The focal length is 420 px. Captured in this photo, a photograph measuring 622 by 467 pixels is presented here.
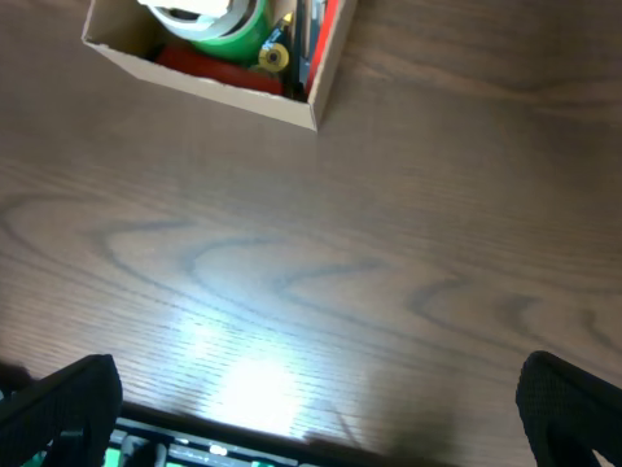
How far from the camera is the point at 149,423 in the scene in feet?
1.412

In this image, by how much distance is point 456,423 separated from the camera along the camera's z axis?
422mm

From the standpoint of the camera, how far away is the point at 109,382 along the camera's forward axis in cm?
9.3

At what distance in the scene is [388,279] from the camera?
0.420 meters

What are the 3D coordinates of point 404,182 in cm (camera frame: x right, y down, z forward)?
(9.3, -5.1, 41.6)

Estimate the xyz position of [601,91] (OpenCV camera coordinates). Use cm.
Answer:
(28.4, -13.8, 40.1)

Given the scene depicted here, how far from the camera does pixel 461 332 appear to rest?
0.418 metres

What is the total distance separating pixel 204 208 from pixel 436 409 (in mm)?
311

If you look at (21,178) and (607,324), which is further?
(21,178)

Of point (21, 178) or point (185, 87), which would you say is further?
point (21, 178)

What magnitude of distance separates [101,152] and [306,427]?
0.352 m

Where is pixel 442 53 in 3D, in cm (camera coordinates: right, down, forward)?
(12.9, -17.6, 40.9)

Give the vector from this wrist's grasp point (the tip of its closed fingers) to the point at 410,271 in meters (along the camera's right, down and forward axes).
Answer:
(0.098, 0.004, 0.324)

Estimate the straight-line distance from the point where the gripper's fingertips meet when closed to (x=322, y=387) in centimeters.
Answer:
35.6

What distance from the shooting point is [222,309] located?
16.99 inches

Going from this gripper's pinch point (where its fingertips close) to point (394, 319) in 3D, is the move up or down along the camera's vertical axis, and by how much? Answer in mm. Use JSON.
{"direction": "down", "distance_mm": 52}

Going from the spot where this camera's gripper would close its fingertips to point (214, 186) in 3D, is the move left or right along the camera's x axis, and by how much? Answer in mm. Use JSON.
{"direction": "left", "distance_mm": 98}

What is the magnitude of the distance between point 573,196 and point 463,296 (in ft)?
0.477

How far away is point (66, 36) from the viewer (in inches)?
16.88

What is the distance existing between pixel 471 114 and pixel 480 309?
19.3 centimetres

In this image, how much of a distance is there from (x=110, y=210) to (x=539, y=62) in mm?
454

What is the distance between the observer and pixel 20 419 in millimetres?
70

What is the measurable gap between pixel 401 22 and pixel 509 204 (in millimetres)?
208

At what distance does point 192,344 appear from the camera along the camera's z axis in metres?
0.435
